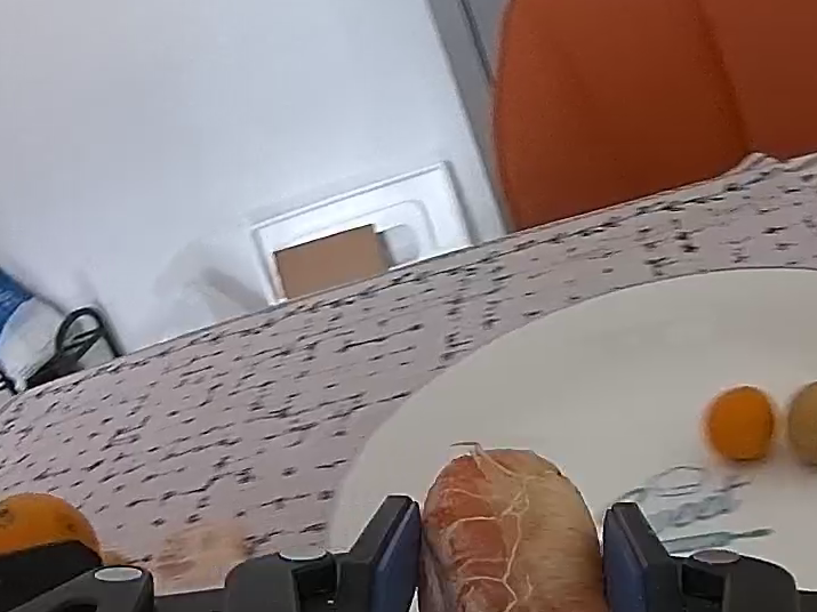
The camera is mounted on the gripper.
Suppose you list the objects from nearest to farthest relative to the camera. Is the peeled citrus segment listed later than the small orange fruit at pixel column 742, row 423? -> no
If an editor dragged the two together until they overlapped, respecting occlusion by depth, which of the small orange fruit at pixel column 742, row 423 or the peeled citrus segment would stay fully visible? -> the peeled citrus segment
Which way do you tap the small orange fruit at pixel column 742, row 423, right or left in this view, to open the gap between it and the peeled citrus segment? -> right
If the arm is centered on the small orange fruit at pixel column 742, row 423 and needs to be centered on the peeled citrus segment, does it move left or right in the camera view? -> left
